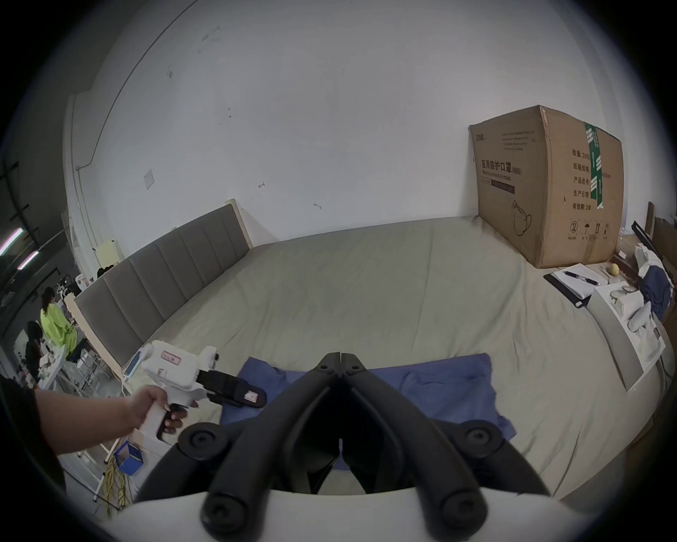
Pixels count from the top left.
> Kindly provide the distance between the point at (236, 391) and the point at (238, 257).
[A] 112.4 centimeters [B] 230.2 centimeters
A
> distance camera the point at (245, 126)
[A] 212.6 centimeters [B] 142.5 centimeters [C] 95.5 centimeters
C
> Estimate depth: the point at (247, 333).
[A] 51.3 centimeters [B] 89.7 centimeters [C] 156.8 centimeters
A
> Which is closer to the camera if you compare the point at (276, 326) and the point at (238, 257)?
[A] the point at (238, 257) [B] the point at (276, 326)
B
> Which is nearest the camera out of the point at (236, 391) and the point at (435, 150)?
[A] the point at (236, 391) [B] the point at (435, 150)
A
> Tell me the distance from the viewpoint to the point at (430, 378).
[A] 3.2 centimeters [B] 6.7 centimeters [C] 13.9 centimeters [D] 28.8 centimeters
D
